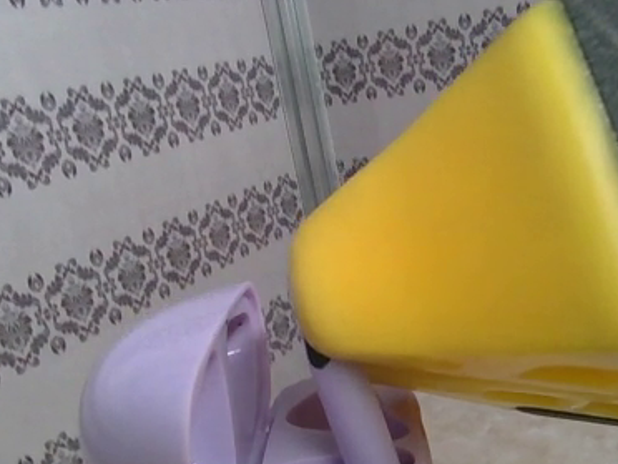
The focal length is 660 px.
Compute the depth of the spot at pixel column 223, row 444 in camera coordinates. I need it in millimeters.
It's about 68 mm away.
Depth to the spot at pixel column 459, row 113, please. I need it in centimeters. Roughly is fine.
6 cm or so.
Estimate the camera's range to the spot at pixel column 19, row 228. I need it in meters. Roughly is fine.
About 0.52 m.
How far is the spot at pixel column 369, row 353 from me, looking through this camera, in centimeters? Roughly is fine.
Looks like 7 cm.
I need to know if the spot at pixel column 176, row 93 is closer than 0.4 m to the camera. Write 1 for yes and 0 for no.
0
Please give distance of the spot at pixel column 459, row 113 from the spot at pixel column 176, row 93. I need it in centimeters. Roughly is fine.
I'd say 62 cm.
